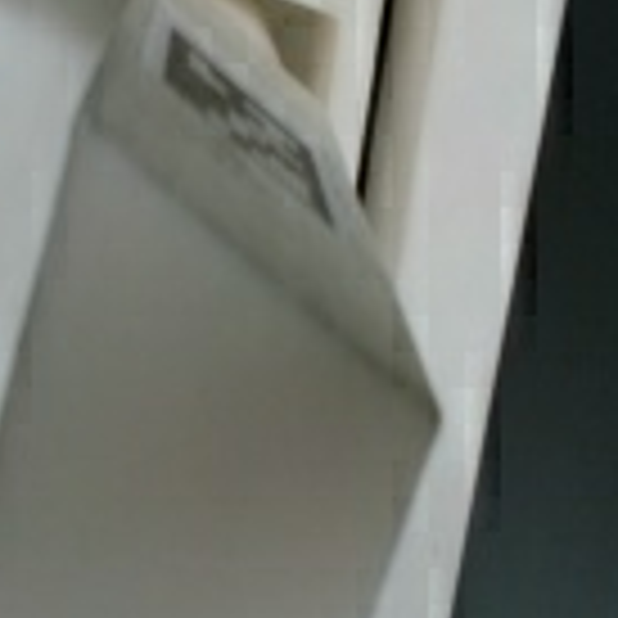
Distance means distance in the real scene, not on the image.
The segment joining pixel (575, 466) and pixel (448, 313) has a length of 5.9 cm.
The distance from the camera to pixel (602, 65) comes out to 14.8 cm.
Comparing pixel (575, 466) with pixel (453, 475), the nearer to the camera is pixel (453, 475).
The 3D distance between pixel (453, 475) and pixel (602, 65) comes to 5.9 cm.
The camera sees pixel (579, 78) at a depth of 14.8 cm.
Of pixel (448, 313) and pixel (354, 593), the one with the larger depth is pixel (448, 313).
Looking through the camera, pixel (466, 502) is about 13.5 cm away.
